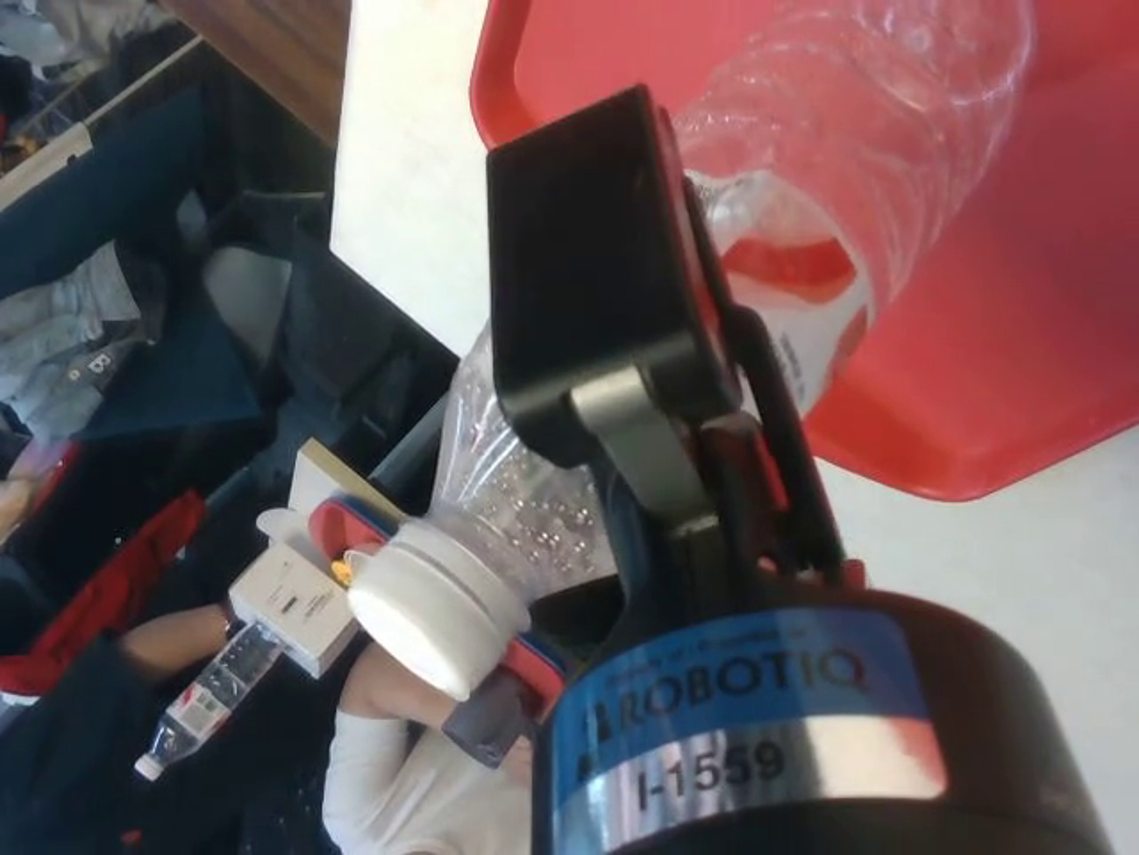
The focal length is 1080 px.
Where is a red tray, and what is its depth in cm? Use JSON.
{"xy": [999, 369], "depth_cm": 38.6}
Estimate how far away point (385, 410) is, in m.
1.670
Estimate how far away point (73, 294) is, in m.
1.649
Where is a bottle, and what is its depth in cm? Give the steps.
Position in the image: (203, 708)
Edges: (188, 688), (225, 722)
Span in pixels = √((225 − 188)² + (722 − 688)²) = 50 px
Physical span ≈ 5.9 cm
Depth = focal length × physical span / span in pixels = 1080 × 5.9 / 50 = 127.4 cm
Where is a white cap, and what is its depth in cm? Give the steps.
Position in the image: (424, 597)
Edges: (376, 555), (499, 661)
Span in pixels = √((499 − 376)² + (661 − 555)²) = 162 px
Physical span ≈ 3.2 cm
Depth = focal length × physical span / span in pixels = 1080 × 3.2 / 162 = 21.3 cm
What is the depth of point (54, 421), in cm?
176.1
